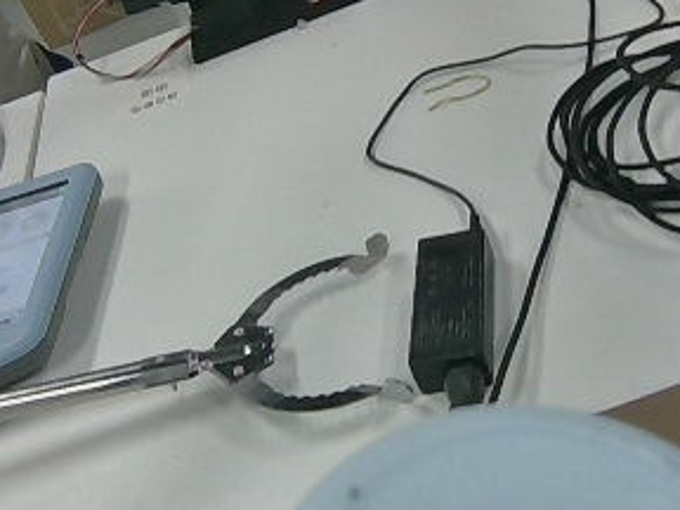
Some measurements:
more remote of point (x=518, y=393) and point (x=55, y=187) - Point (x=55, y=187).
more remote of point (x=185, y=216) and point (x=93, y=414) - Point (x=185, y=216).
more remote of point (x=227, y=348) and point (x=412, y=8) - Point (x=412, y=8).
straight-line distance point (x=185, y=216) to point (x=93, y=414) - 19 cm.
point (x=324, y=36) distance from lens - 99 cm.
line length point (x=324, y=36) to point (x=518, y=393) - 47 cm.
